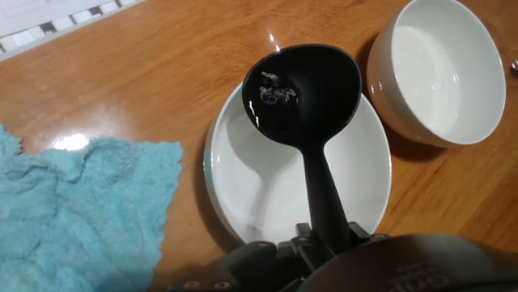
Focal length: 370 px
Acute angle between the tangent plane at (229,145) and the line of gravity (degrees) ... 61
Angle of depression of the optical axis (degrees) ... 65
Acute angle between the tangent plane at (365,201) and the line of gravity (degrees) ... 14
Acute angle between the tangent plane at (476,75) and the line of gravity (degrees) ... 12
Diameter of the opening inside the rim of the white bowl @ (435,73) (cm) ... 17.4
